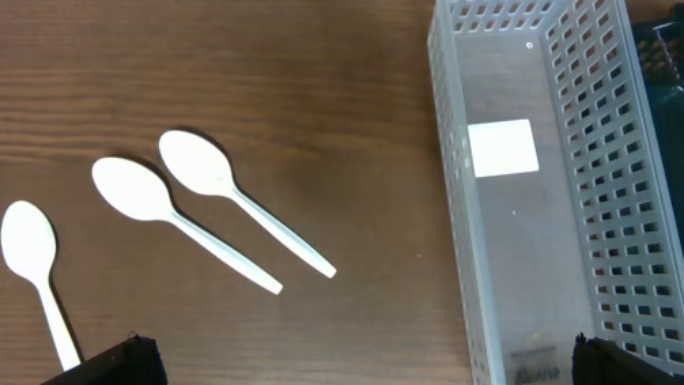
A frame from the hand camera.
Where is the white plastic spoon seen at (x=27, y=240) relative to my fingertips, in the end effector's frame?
left by 253 mm / down by 97 mm / forward by 215 mm
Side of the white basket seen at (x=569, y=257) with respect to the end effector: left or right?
right
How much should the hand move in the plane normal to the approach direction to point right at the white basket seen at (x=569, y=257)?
right by 167 mm / down by 121 mm
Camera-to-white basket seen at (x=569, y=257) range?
around 354 mm
